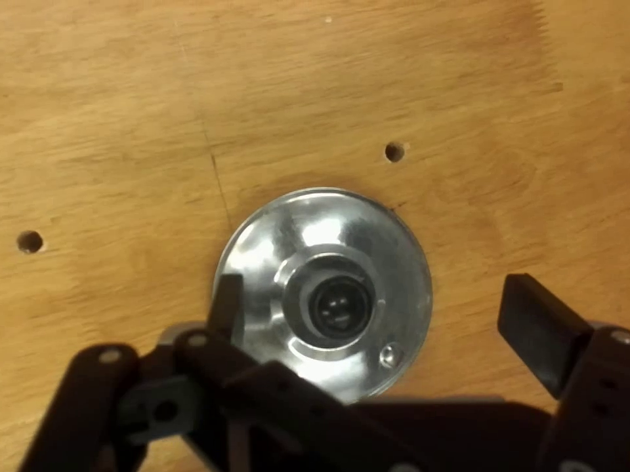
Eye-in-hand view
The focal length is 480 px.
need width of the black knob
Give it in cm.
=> 2.7 centimeters
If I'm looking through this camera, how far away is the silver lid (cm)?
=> 20.6 centimeters
